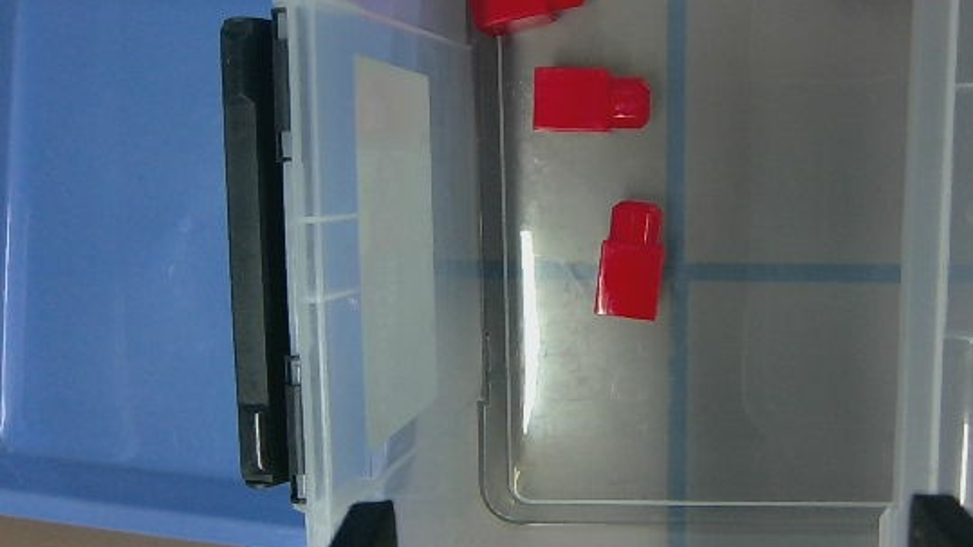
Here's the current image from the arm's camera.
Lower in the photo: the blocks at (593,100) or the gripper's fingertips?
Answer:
the gripper's fingertips
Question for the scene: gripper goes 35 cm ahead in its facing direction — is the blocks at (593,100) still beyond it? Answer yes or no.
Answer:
no
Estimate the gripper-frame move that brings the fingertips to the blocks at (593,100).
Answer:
0.9 cm left / 8.5 cm up / 26.1 cm forward
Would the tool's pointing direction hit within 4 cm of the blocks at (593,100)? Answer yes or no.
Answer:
no
